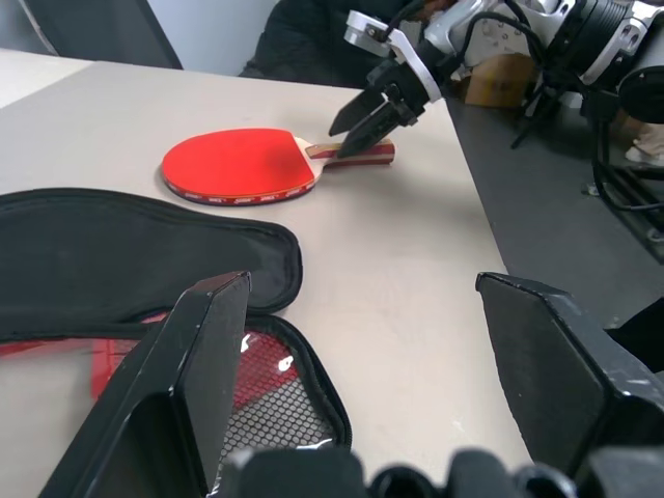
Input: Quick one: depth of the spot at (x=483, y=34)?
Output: 340 millimeters, roughly.
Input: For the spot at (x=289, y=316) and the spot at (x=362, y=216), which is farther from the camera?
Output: Farther: the spot at (x=362, y=216)
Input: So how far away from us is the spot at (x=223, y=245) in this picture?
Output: The depth is 313 millimeters.
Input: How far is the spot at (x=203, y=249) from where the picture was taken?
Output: About 306 millimeters from the camera.
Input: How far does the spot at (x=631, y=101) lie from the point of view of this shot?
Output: Estimated at 308 millimeters.
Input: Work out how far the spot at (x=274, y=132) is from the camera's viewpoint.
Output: Roughly 486 millimeters from the viewpoint.
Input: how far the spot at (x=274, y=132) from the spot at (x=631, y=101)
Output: About 347 millimeters, straight-line.
